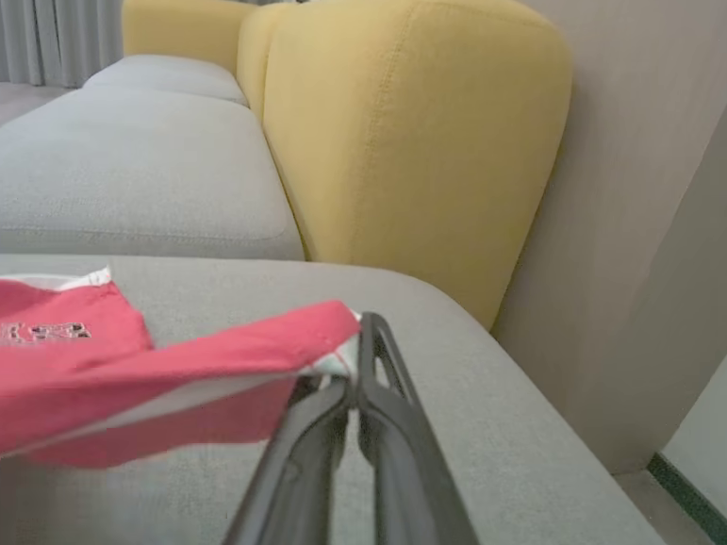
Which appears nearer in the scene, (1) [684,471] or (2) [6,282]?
(2) [6,282]

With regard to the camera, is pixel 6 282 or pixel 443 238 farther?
pixel 443 238

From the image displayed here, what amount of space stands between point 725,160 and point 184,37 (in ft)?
8.79

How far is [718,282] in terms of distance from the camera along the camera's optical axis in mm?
624

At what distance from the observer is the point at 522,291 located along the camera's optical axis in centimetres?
76.6

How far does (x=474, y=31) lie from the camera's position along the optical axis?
0.57 meters

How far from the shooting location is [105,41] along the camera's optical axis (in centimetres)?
311.2

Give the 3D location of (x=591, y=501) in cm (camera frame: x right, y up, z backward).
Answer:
(14.6, -14.7, -29.3)

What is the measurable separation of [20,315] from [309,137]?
614 millimetres

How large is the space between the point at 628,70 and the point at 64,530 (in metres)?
0.71

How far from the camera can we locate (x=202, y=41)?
2531 millimetres

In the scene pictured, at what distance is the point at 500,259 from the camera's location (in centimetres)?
73.3

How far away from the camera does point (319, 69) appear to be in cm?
81.0

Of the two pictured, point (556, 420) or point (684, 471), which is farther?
point (684, 471)

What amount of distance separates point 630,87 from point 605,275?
9.37 inches

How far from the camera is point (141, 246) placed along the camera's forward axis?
59.0 cm

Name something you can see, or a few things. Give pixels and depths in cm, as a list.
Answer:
- yellow backrest (404, 132): 59.6 cm

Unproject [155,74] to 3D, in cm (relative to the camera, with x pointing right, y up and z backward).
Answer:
(-80.7, 76.8, -179.1)
